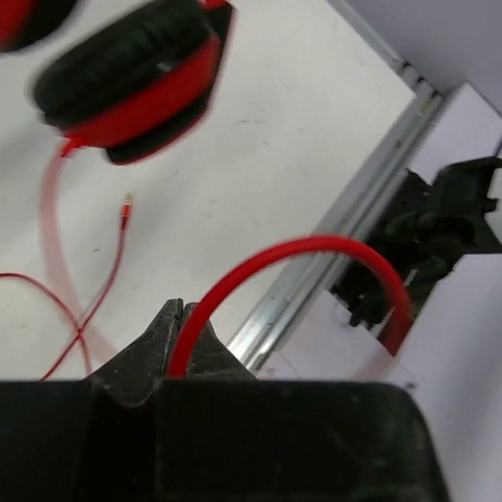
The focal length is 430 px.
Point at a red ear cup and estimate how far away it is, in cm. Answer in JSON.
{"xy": [138, 80], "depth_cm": 17.0}
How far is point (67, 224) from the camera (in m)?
0.401
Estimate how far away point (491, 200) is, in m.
0.357
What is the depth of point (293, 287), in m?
0.466
